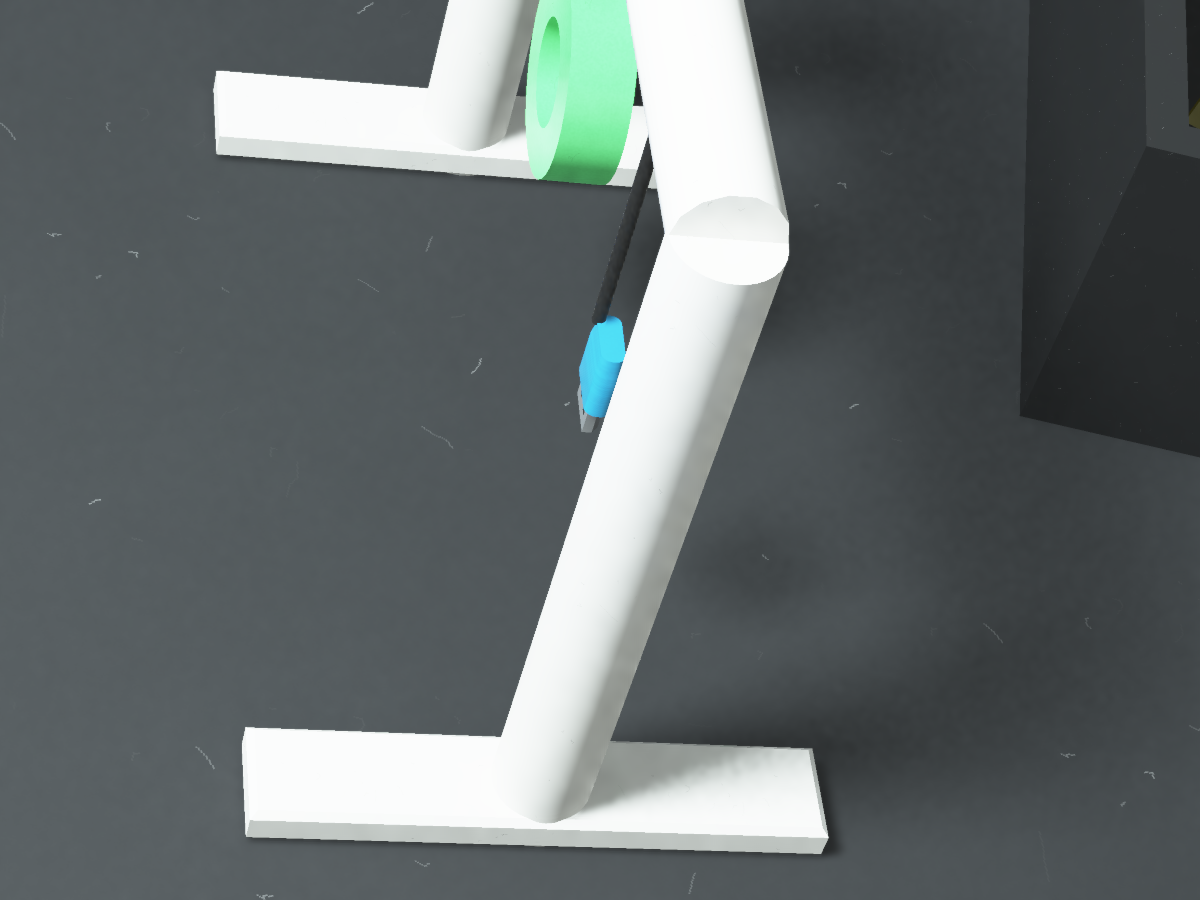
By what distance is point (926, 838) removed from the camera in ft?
2.960

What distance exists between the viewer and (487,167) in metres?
1.035

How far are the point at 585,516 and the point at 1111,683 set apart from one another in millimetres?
240

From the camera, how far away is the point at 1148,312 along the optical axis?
0.981 meters

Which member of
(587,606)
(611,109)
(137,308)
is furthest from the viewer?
(137,308)

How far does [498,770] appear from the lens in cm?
86.2

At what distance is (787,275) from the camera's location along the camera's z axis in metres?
1.040

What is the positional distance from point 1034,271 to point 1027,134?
81mm

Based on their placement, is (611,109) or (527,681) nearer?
(527,681)

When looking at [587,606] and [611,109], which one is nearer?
[587,606]

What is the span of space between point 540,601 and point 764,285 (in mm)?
237

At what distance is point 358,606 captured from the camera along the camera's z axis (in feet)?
2.996

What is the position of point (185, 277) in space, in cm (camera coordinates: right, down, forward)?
(-12.7, -5.3, 98.2)

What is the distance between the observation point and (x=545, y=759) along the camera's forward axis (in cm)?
84.3

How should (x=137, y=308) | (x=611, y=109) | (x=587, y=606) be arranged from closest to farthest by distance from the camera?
(x=587, y=606) → (x=611, y=109) → (x=137, y=308)

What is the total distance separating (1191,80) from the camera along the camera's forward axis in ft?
3.758

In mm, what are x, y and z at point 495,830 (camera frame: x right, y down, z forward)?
(-28, 102, 862)

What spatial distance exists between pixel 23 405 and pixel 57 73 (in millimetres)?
143

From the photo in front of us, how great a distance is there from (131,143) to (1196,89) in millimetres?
384

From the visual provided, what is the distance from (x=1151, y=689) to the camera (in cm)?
95.7

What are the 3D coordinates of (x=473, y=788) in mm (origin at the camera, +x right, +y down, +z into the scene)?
(-34, 91, 865)

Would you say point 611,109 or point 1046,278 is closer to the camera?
point 611,109

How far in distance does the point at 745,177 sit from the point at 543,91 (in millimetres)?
230
